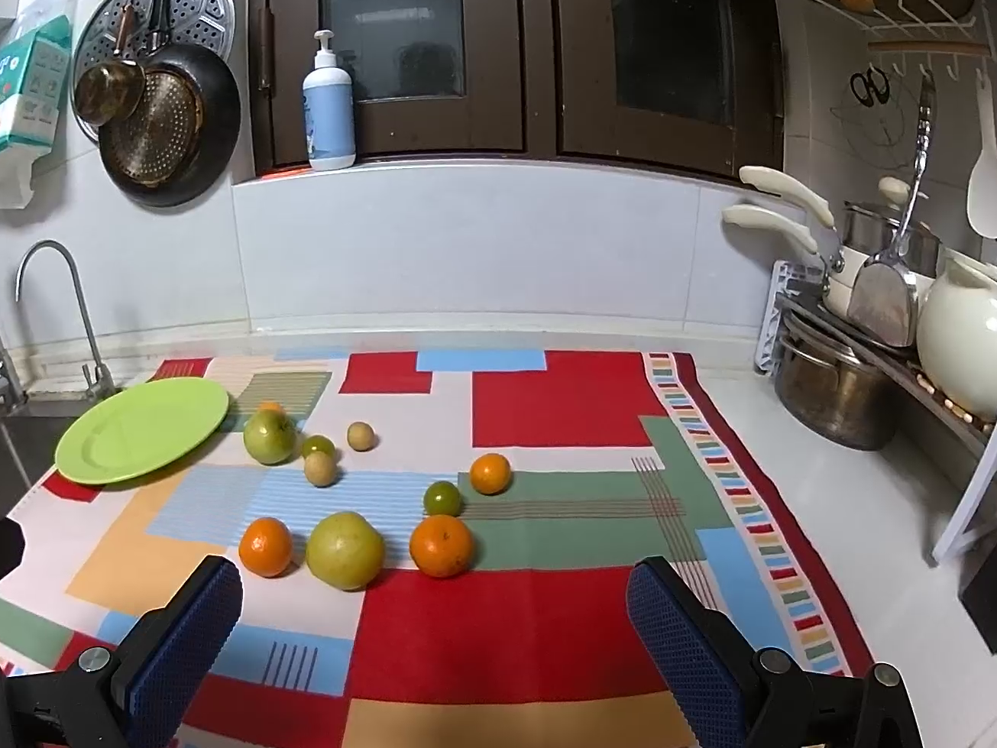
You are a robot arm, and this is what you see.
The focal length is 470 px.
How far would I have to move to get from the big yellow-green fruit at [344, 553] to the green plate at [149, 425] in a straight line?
347 mm.
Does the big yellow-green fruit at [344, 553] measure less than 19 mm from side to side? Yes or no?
No.
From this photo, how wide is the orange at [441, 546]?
40 mm.
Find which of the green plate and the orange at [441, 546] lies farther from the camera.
The green plate.
